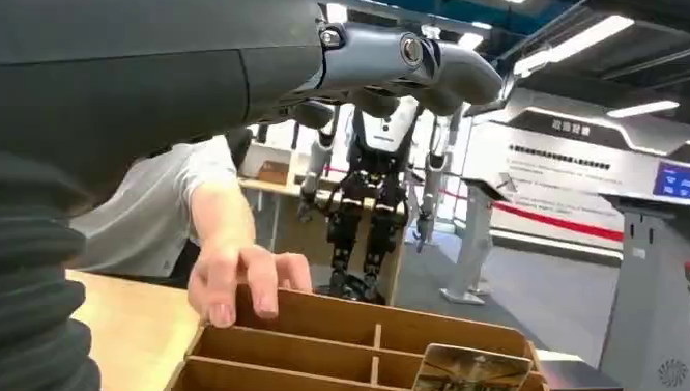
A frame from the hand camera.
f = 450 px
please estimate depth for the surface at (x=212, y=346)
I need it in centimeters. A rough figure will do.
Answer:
~26 cm.
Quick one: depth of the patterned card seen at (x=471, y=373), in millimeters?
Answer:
~221 mm.
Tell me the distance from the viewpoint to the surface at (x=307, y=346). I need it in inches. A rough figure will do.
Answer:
~10 in.
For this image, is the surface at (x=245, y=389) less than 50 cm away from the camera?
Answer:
Yes.
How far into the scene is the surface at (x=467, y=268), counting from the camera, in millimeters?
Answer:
~3332 mm.
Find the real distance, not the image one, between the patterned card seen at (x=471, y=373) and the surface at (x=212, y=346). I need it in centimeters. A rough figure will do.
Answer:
~15 cm.
